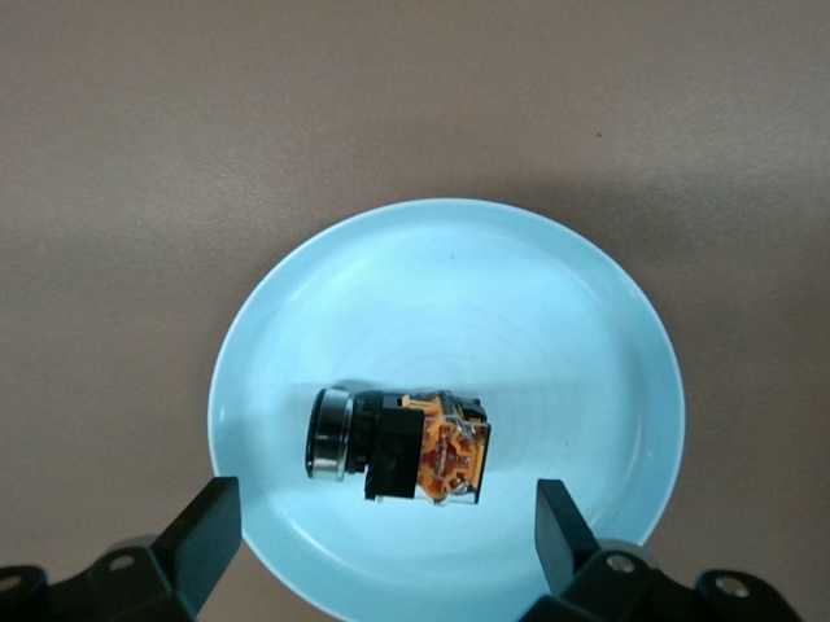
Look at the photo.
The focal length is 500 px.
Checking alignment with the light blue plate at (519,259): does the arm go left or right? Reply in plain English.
Going by the photo, right.
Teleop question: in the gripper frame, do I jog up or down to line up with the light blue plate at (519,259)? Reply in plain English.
Shift up.
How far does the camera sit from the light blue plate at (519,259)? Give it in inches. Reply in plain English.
About 7.7 inches from the camera.
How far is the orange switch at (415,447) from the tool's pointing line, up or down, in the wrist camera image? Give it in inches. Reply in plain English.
Roughly 0.5 inches up.
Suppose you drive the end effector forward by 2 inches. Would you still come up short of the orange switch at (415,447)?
no
